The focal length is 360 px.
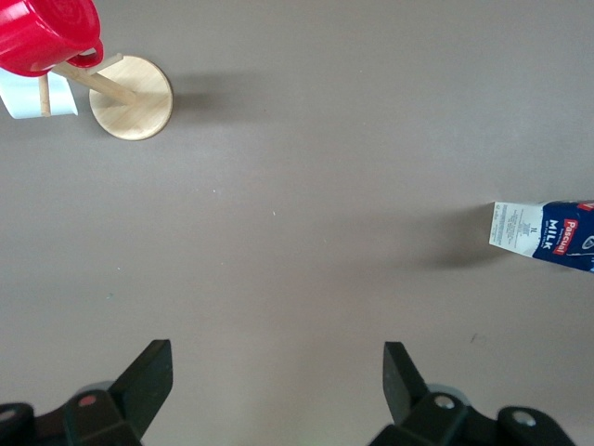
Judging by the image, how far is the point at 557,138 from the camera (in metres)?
0.57

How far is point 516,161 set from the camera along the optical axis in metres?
0.57

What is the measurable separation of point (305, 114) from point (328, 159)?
0.254 feet

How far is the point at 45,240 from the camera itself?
1.925 ft

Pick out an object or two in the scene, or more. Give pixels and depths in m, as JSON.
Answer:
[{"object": "milk", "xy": [543, 230], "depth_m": 0.475}, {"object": "red cup", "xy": [46, 32], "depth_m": 0.270}]

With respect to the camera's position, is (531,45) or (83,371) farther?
(83,371)

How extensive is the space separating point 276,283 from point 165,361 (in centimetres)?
45.7

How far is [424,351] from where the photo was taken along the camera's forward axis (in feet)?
2.03

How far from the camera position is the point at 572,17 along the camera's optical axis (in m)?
0.55

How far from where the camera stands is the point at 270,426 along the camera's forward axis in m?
0.64

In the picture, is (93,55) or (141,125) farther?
(141,125)

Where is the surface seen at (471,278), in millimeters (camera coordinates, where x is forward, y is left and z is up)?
(601, -289, -86)

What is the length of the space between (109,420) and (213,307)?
527mm

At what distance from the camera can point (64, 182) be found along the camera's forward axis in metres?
0.57

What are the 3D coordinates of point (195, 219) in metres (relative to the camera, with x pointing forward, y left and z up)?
(0.584, 0.170, 0.012)

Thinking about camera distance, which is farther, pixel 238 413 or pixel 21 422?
pixel 238 413

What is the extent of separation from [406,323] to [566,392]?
318mm

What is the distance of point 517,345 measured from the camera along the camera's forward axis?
61.9 centimetres
